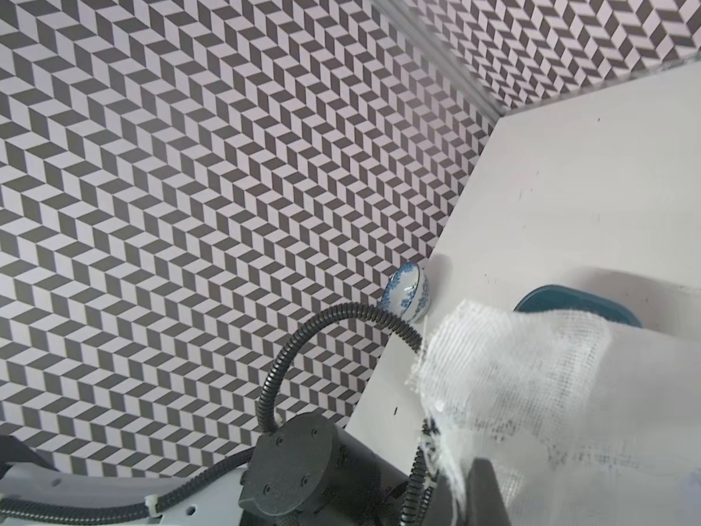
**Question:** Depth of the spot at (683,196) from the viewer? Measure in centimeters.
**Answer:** 35.1

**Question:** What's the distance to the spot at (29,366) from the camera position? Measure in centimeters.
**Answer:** 65.5

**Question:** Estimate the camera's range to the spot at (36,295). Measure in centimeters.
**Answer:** 64.5

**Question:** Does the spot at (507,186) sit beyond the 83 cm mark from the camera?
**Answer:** no

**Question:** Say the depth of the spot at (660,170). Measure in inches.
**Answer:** 15.3

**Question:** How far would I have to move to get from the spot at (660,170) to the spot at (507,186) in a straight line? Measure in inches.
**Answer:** 10.2

